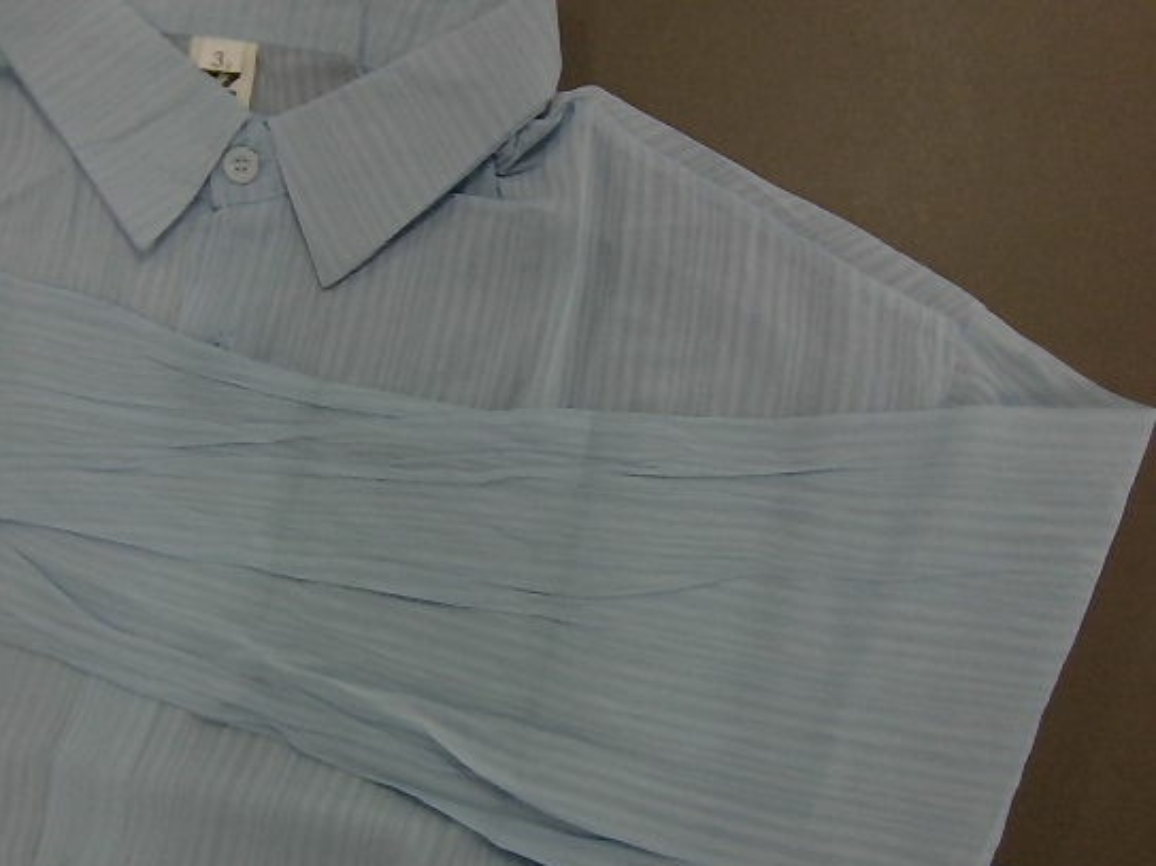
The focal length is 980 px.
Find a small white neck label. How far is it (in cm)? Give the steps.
Position in the image: (216, 58)
Edges: (202, 70), (255, 76)
Size in the image = √((255 - 202)² + (76 - 70)²) = 53 px
Actual size ≈ 1.9 cm
Distance = focal length × actual size / size in the image = 980 × 1.9 / 53 = 35.1 cm
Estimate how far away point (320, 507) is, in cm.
32.6
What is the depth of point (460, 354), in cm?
33.0
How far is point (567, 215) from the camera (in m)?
0.328
